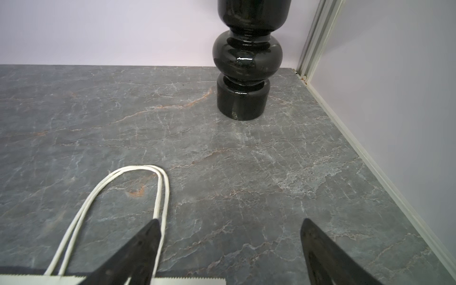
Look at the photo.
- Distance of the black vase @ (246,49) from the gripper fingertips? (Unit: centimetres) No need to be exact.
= 19
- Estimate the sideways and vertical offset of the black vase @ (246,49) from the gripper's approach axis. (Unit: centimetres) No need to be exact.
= right by 2, up by 9
